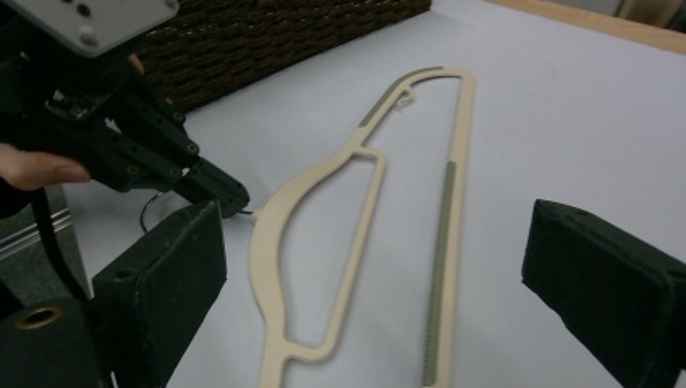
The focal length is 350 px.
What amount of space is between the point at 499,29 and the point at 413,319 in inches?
13.69

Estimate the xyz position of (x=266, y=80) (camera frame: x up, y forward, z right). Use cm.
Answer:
(11.7, 36.1, -7.8)

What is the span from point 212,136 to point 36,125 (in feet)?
0.461

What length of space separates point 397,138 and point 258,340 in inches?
7.02

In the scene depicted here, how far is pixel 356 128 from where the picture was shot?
294 millimetres

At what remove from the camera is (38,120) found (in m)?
0.171

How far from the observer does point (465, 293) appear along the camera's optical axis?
0.619 feet

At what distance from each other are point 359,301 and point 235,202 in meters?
0.100

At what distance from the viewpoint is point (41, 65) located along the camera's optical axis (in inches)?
6.78

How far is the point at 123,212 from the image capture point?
0.839 ft

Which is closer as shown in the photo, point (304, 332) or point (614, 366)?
point (614, 366)

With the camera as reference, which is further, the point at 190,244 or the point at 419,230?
the point at 419,230

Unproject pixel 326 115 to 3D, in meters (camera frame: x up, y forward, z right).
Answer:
(0.069, 0.310, -0.014)

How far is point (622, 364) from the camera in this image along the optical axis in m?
0.071

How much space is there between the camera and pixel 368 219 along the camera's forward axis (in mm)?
227

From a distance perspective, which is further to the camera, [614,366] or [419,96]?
[419,96]

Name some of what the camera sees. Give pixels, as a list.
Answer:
- hanger (364, 225)

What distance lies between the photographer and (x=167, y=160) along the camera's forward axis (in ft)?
0.679
